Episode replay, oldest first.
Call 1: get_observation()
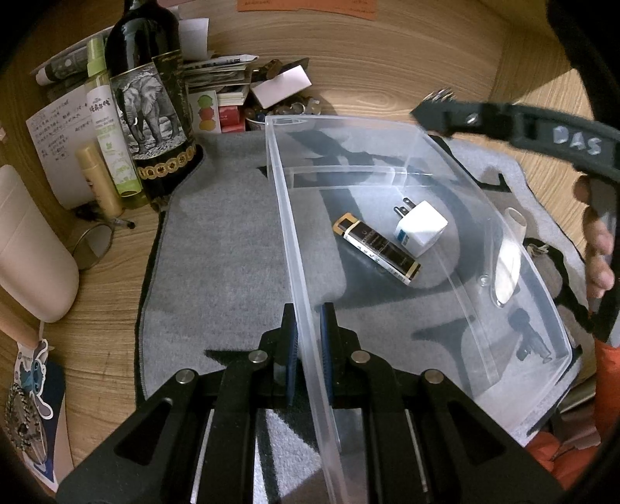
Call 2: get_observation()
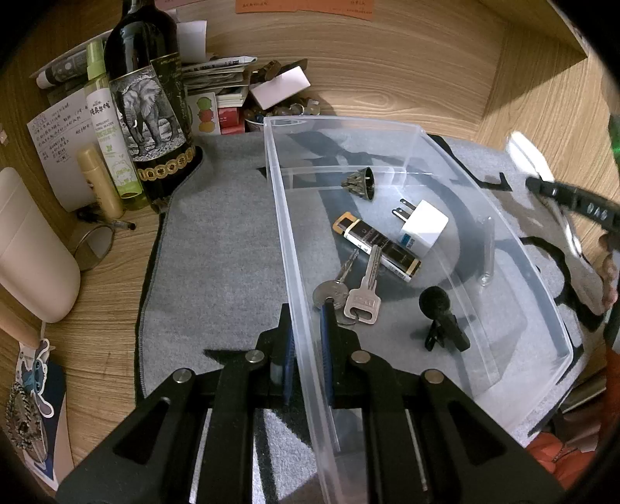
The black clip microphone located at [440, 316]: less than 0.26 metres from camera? Yes.
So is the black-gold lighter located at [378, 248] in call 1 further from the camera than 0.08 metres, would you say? Yes.
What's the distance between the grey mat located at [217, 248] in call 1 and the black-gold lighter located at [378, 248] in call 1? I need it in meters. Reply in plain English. Between the grey mat located at [217, 248] in call 1 and the black-gold lighter located at [378, 248] in call 1, the distance is 0.130 metres.
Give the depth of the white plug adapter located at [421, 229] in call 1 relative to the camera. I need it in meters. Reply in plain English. From where the picture was taken, the white plug adapter located at [421, 229] in call 1 is about 0.175 metres away.
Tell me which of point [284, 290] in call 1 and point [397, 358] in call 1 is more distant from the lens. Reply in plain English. Comparing point [284, 290] in call 1 with point [397, 358] in call 1, the object at greater depth is point [284, 290] in call 1.
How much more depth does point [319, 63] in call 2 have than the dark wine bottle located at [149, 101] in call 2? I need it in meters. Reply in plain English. Taking the dark wine bottle located at [149, 101] in call 2 as the reference, point [319, 63] in call 2 is farther away by 0.157 metres.
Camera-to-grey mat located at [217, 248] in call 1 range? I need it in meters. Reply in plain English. Measured from the camera, the grey mat located at [217, 248] in call 1 is 0.187 metres away.
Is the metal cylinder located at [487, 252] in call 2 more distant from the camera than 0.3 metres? No.
